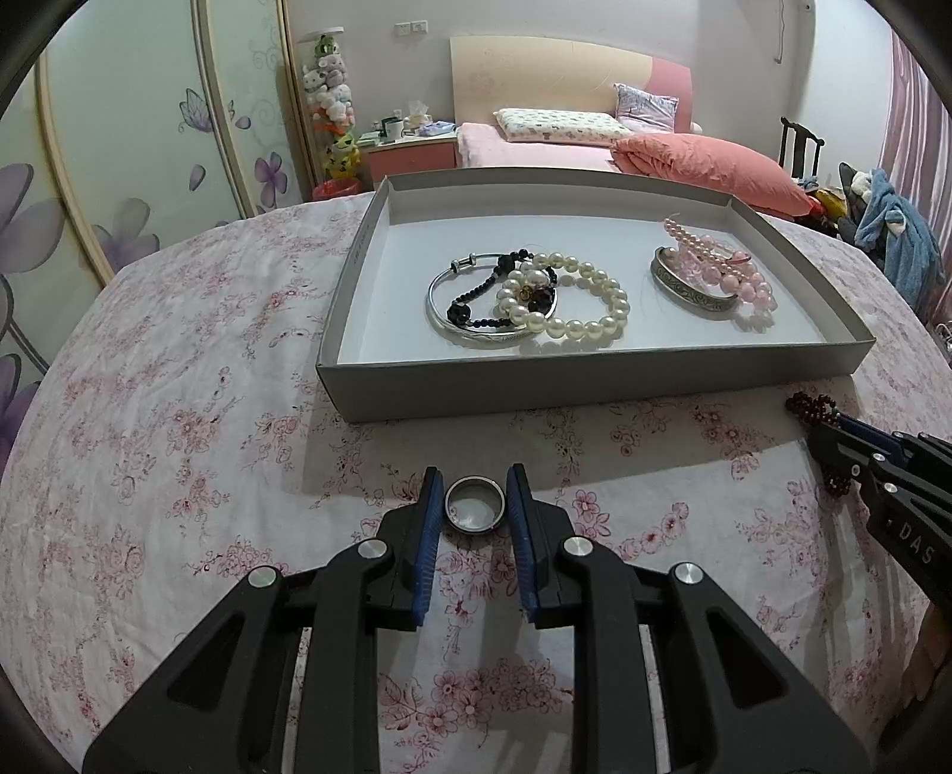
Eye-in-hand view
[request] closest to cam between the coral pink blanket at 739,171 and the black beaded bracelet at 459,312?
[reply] The black beaded bracelet.
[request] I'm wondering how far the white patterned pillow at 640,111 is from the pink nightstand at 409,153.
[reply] ~133.1 cm.
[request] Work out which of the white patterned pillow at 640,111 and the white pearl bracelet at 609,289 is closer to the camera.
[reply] The white pearl bracelet.
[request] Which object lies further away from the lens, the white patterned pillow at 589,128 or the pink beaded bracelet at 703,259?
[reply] The white patterned pillow.
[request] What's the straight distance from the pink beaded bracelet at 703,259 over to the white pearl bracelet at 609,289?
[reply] ~8.3 cm.
